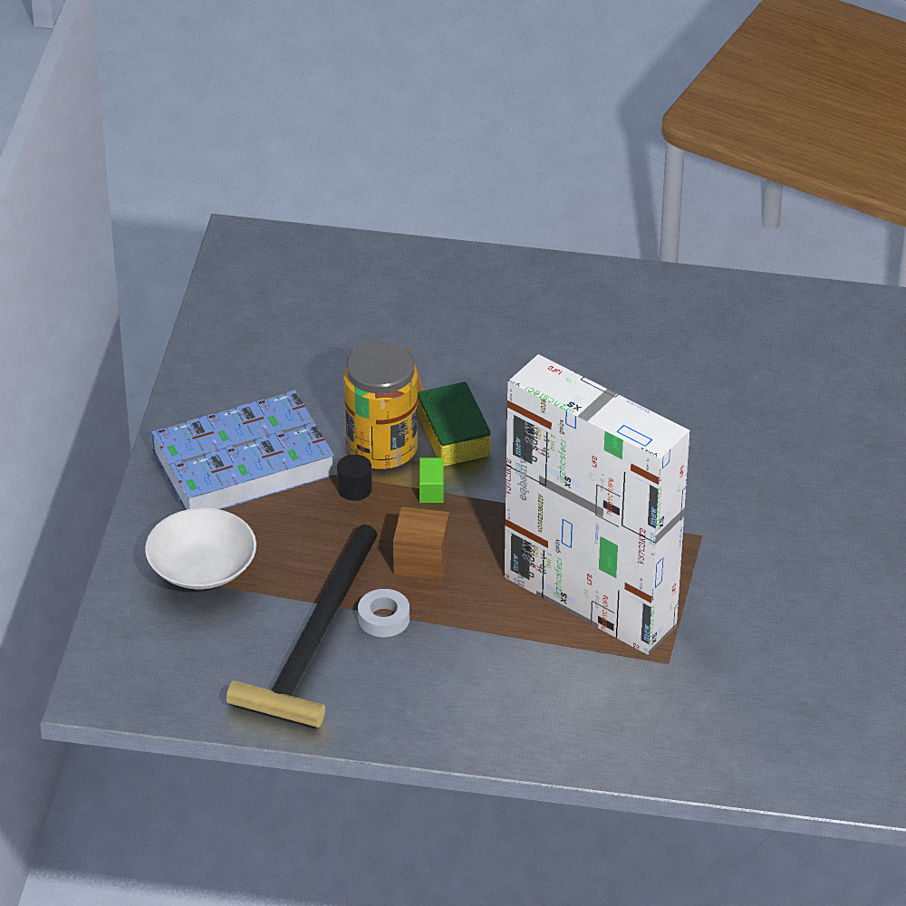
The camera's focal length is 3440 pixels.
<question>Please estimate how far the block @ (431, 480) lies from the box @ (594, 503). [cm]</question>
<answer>32</answer>
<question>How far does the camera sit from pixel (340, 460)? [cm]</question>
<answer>416</answer>
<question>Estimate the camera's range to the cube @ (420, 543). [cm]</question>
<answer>403</answer>
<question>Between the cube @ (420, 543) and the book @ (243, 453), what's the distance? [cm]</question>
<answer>28</answer>
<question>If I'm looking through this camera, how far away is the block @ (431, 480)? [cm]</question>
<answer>414</answer>
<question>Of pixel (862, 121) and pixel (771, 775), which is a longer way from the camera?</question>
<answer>pixel (862, 121)</answer>
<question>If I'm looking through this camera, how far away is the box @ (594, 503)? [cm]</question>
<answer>388</answer>
